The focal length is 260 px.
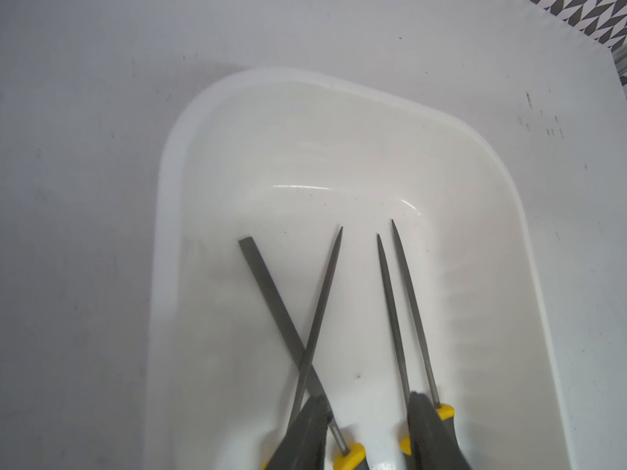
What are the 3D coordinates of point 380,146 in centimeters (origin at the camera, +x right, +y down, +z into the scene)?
(4.2, -4.9, 15.7)

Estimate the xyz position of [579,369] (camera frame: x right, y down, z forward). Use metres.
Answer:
(0.252, 0.119, 0.206)

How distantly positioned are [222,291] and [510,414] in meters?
0.171

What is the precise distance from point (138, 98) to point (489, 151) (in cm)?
19.5

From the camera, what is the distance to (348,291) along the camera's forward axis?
0.532 feet

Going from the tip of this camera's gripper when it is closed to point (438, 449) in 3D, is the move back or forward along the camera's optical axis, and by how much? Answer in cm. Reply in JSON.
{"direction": "back", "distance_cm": 3.4}

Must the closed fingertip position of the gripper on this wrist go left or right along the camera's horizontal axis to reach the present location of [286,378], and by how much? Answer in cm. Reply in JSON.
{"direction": "left", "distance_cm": 2.9}

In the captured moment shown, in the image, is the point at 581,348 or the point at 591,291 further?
the point at 591,291

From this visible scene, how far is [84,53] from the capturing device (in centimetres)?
16.1

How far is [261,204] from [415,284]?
0.369 feet

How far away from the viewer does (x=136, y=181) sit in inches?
5.85

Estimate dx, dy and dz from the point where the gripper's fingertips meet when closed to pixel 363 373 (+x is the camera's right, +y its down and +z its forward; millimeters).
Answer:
(15, 22, 61)

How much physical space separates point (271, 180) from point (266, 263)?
0.046 meters

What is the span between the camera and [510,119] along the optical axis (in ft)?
0.896

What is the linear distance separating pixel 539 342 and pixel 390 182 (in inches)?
4.82

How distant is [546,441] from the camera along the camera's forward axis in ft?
0.371

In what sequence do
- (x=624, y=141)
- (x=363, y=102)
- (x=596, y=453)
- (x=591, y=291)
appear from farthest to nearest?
1. (x=624, y=141)
2. (x=591, y=291)
3. (x=596, y=453)
4. (x=363, y=102)

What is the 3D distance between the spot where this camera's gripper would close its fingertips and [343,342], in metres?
0.063

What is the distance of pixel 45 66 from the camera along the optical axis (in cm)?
15.4

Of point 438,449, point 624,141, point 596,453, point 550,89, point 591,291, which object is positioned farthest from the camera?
point 624,141

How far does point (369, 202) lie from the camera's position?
179 millimetres

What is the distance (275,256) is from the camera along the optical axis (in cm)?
15.4

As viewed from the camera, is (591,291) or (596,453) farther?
(591,291)

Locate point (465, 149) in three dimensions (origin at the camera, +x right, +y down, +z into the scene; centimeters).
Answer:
(9.0, -4.7, 14.6)

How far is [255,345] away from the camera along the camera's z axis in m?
0.139

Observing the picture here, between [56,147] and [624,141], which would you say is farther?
[624,141]
